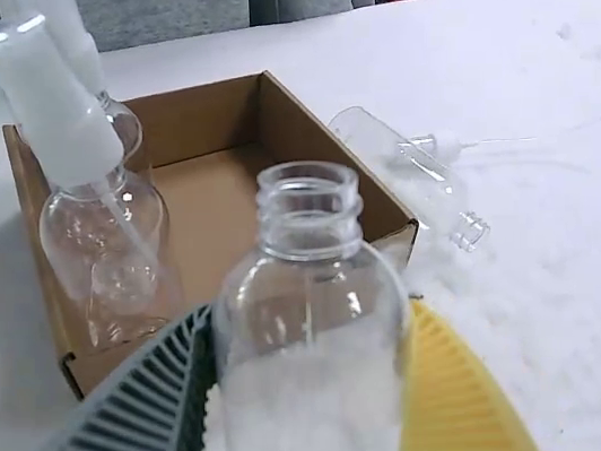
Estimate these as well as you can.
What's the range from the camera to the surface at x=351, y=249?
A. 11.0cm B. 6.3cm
A

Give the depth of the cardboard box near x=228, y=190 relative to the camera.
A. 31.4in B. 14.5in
B

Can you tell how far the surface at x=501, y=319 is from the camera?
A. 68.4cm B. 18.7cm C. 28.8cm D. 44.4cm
C

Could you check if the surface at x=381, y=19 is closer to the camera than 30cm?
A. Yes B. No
B

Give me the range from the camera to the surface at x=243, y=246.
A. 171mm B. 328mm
B

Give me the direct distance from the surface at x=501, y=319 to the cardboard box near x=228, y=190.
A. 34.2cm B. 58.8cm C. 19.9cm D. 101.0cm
C

